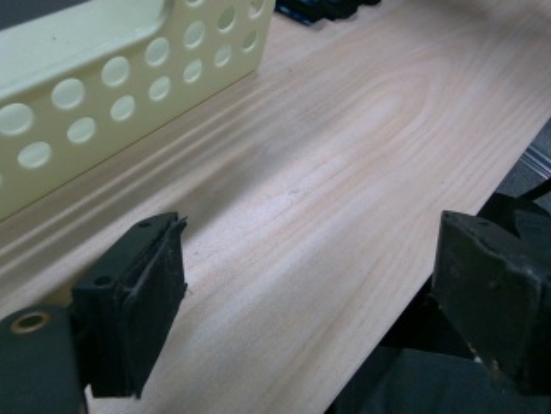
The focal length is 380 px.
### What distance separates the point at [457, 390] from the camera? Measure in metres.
Somewhere near 0.193 m.

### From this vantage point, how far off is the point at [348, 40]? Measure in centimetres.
Roughly 20.3 cm.

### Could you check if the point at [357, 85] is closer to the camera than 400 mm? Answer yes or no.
yes

